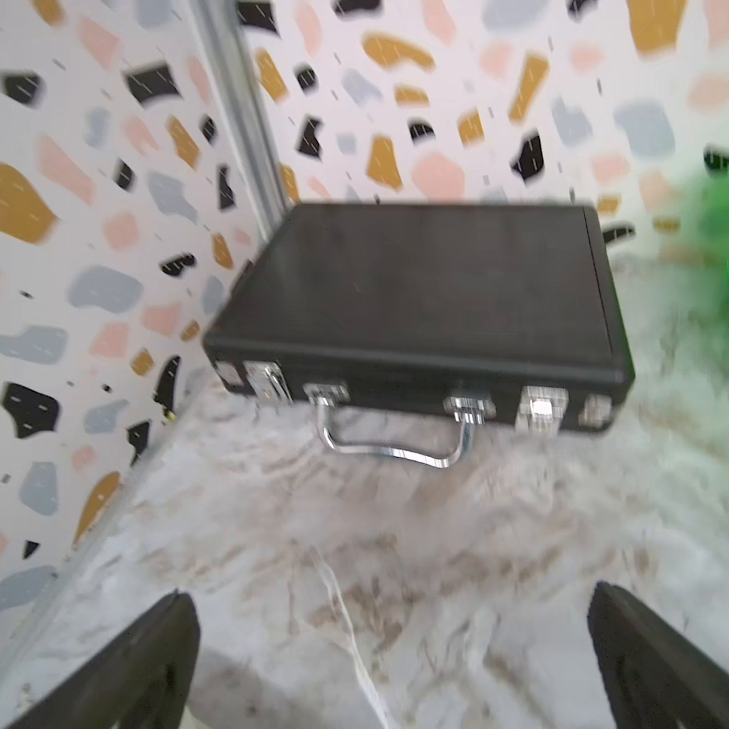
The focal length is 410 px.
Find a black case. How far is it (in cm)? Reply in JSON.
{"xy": [410, 302], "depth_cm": 30.0}
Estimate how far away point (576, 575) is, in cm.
23.2
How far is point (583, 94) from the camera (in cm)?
34.6
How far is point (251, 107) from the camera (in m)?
0.407
